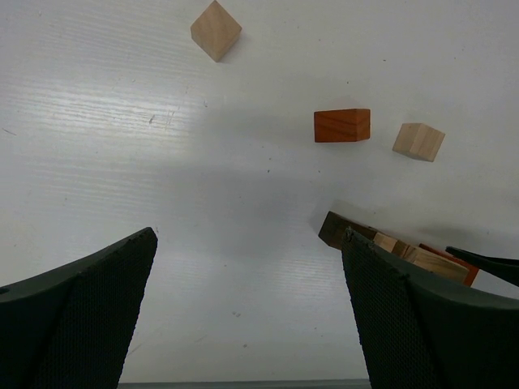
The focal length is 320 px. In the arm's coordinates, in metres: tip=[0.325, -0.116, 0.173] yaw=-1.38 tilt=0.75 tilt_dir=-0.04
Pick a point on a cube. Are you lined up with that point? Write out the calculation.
Cube: pixel (418, 142)
Going straight down, the gripper lands at: (219, 188)
Error right in the picture ≈ 0.186 m
Error up in the picture ≈ 0.045 m
Picture right, in the arm's axes = (cos(yaw), sin(yaw)) = (cos(-1.38), sin(-1.38)) = (0.190, -0.982)
Picture up, in the arm's axes = (-sin(yaw), cos(yaw)) = (0.982, 0.190)
Move = error right · picture right + error up · picture up = 0.186 · (0.190, -0.982) + 0.045 · (0.982, 0.190) = (0.080, -0.174) m
New position = tip + move = (0.325, -0.116) + (0.080, -0.174) = (0.405, -0.290) m
Length of the move = √(0.080² + (-0.174)²) = 0.192 m
Lined up (within 0.02 m)? 0.192 ≥ 0.02, so no
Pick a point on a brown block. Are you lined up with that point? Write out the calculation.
Brown block: pixel (215, 32)
Going straight down, the gripper lands at: (219, 188)
Error right in the picture ≈ -0.005 m
Error up in the picture ≈ 0.129 m
Picture right, in the arm's axes = (cos(yaw), sin(yaw)) = (cos(-1.38), sin(-1.38)) = (0.190, -0.982)
Picture up, in the arm's axes = (-sin(yaw), cos(yaw)) = (0.982, 0.190)
Move = error right · picture right + error up · picture up = -0.005 · (0.190, -0.982) + 0.129 · (0.982, 0.190) = (0.126, 0.029) m
New position = tip + move = (0.325, -0.116) + (0.126, 0.029) = (0.451, -0.087) m
Length of the move = √(0.126² + 0.029²) = 0.129 m
Lined up (within 0.02 m)? 0.129 ≥ 0.02, so no
